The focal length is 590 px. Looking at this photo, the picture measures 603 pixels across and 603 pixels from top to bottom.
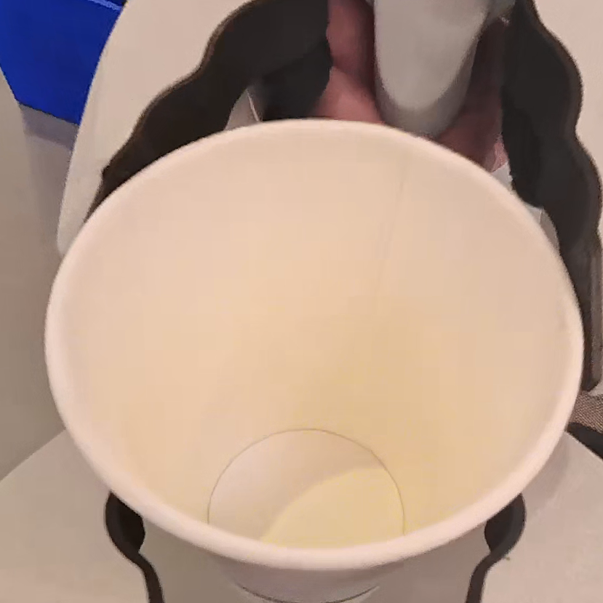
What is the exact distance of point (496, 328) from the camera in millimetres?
113

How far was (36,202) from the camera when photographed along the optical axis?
0.422 meters

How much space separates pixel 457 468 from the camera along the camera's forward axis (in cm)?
11.3

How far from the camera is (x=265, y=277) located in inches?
5.30

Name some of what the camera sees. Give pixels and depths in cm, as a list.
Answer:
- white paper cup (303,313): 13.9 cm
